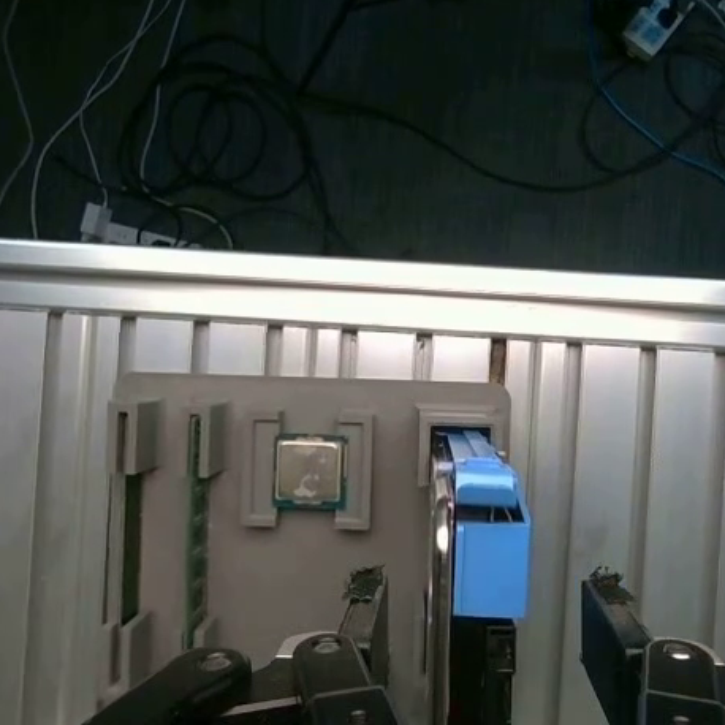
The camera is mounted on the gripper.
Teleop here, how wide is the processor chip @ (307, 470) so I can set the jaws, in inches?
Around 1.4 in across.

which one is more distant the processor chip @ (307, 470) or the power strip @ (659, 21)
The power strip is more distant.

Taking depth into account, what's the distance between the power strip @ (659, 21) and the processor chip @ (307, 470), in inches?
Roughly 45.9 in in a straight line.

